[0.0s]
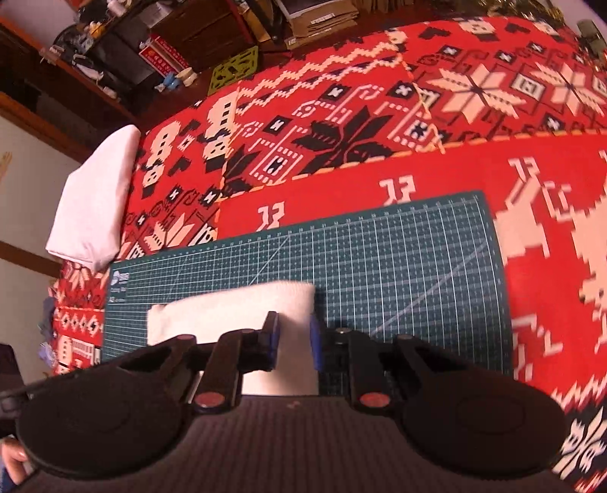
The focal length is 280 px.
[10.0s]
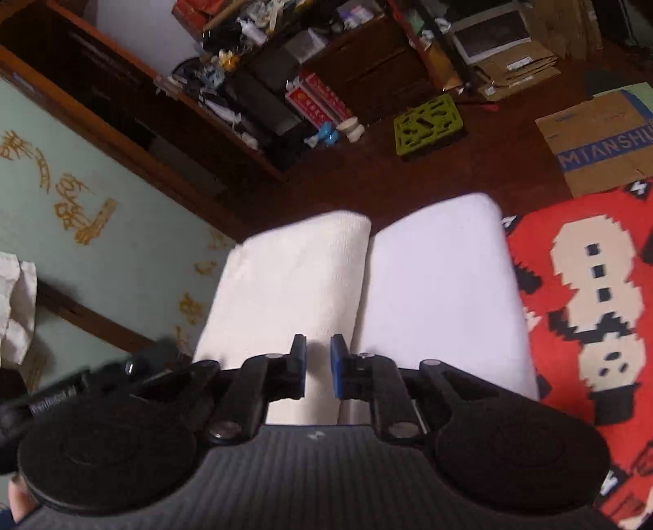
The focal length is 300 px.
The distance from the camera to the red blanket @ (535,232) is 174 mm.
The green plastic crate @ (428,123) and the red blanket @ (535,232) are 1115 mm apart.
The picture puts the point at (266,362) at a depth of 90 mm.
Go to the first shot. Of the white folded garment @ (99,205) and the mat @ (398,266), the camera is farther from the white folded garment.
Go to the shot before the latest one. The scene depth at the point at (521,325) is 136 mm.
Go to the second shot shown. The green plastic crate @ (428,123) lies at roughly 1081 mm from the camera.
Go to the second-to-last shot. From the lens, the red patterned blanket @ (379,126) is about 234 mm away.
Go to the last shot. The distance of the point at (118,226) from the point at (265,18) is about 1223 mm.
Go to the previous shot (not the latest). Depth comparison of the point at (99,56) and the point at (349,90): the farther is the point at (99,56).
